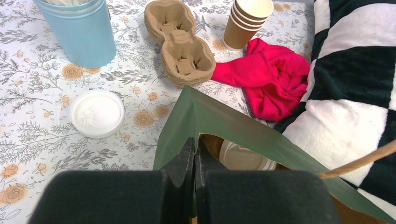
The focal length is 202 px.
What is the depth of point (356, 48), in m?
0.432
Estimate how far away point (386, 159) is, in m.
0.314
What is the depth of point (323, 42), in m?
0.552
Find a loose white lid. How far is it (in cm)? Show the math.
Location: (97, 113)
Edge pixels: (96, 90), (96, 138)
Apparent size = 138 − 90 = 48 px
Actual size ≈ 9.3 cm
Distance = focal length × actual size / apparent size = 202 × 9.3 / 48 = 39.1 cm
